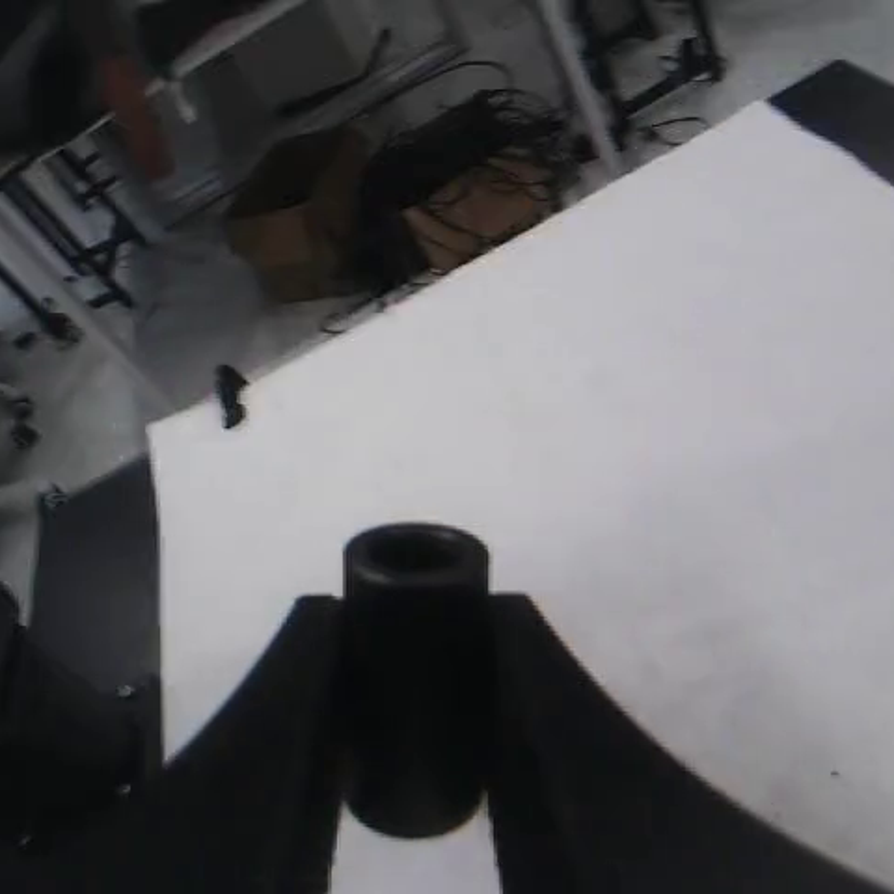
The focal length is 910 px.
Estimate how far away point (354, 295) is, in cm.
218.2
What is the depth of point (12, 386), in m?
2.66
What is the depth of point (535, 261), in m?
0.75
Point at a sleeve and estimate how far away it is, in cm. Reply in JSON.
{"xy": [414, 693], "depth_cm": 10.5}
